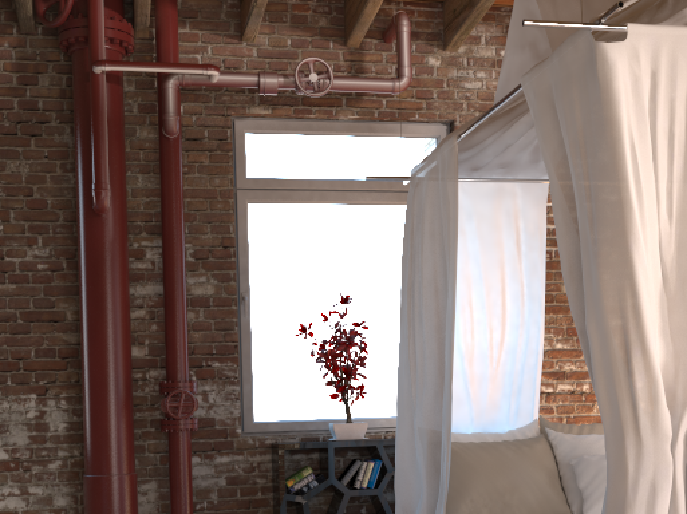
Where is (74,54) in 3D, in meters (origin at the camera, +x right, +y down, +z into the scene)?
(-1.39, -1.03, 6.45)

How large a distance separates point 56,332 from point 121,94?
1.31 metres

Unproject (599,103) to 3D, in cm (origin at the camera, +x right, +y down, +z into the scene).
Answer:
(73, -44, 344)

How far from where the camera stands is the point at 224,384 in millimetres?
6601

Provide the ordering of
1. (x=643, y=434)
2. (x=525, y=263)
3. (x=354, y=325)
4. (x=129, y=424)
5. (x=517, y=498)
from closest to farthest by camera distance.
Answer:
1. (x=643, y=434)
2. (x=517, y=498)
3. (x=525, y=263)
4. (x=129, y=424)
5. (x=354, y=325)

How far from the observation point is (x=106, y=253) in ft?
20.6

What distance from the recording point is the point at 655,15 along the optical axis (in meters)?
3.96

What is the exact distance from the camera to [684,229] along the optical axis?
136 inches

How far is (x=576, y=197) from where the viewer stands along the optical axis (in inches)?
143

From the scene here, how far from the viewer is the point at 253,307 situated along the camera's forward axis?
6.78 meters

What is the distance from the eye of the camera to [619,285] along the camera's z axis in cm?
336

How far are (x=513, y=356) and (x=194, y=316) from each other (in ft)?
6.36

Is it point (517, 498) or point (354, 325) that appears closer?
point (517, 498)

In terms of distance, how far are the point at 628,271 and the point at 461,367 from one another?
7.48ft

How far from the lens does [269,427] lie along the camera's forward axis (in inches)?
263

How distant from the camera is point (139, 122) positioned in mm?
6711

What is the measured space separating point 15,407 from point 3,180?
1.21 m

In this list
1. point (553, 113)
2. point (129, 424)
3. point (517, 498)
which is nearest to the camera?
point (553, 113)

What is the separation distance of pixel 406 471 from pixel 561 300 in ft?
6.74

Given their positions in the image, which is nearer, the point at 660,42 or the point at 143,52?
the point at 660,42

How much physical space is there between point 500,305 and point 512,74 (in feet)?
4.13

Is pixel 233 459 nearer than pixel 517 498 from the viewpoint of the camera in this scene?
No

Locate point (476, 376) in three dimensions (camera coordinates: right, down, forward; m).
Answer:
(0.63, 0.56, 5.54)
